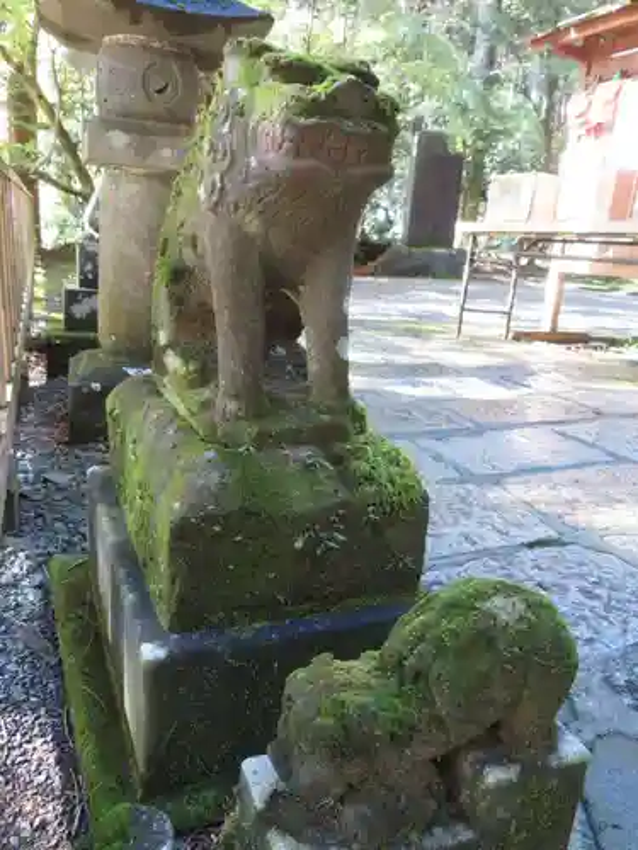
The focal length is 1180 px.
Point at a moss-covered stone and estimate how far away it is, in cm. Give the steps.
Position in the image: (261, 517)
Opposite edges: (121, 487), (421, 555)
Span in pixels = √((421 − 121)² + (555 − 487)²) = 308 px
Actual span ≈ 60.6 cm
Distance = focal length × actual span ÷ span in pixels = 1180 × 60.6 ÷ 308 = 232.2 cm
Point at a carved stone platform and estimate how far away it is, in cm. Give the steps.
Position in the image: (201, 668)
Opposite edges: (96, 594), (276, 716)
Span in pixels = √((276 − 96)² + (716 − 594)²) = 217 px
Actual span ≈ 43.0 cm
Distance = focal length × actual span ÷ span in pixels = 1180 × 43.0 ÷ 217 = 233.8 cm
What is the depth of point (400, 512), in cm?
238.4
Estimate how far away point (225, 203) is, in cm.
225.8
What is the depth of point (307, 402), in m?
2.484
